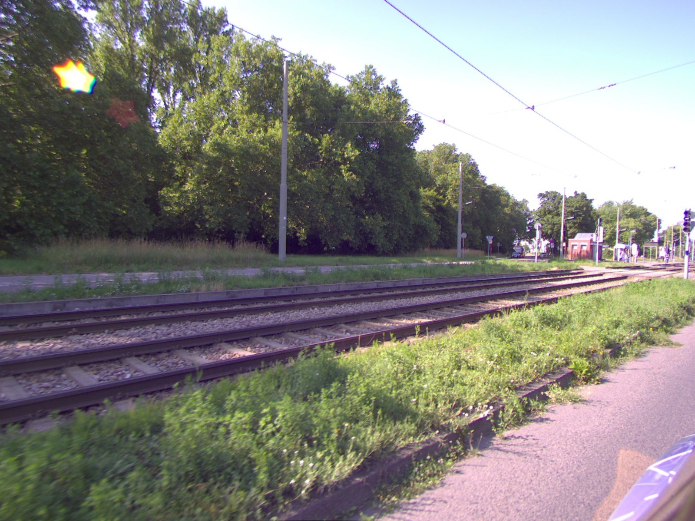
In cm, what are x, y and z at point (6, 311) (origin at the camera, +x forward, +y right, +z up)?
(723, -603, -86)

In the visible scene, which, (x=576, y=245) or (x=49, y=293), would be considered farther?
(x=576, y=245)

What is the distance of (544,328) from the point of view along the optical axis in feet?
23.2

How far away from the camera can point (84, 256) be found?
1400cm

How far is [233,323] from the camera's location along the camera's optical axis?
7416 millimetres

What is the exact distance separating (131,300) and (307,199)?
1143 inches

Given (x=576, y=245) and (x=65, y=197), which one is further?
(x=576, y=245)

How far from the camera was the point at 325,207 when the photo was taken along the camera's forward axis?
1519 inches

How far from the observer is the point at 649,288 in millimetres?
13886

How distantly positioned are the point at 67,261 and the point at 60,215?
9892 mm

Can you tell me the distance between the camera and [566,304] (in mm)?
9223

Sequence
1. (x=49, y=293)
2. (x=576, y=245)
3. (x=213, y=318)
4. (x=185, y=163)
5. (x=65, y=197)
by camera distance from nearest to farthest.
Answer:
1. (x=213, y=318)
2. (x=49, y=293)
3. (x=65, y=197)
4. (x=185, y=163)
5. (x=576, y=245)

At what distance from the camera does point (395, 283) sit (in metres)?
16.0

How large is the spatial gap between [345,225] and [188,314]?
34125mm

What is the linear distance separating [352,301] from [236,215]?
27.2 metres

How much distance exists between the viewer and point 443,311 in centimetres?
1029

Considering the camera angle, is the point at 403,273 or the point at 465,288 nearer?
the point at 465,288

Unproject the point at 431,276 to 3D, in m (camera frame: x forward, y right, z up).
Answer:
(18.67, 3.57, -0.64)

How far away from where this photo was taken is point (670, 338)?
26.9 ft

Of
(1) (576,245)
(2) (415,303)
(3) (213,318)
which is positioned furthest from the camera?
(1) (576,245)

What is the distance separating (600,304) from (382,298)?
4.94 m

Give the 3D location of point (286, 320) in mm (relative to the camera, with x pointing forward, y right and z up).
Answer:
(7979, -1143, -1069)

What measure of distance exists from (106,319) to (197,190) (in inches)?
1268
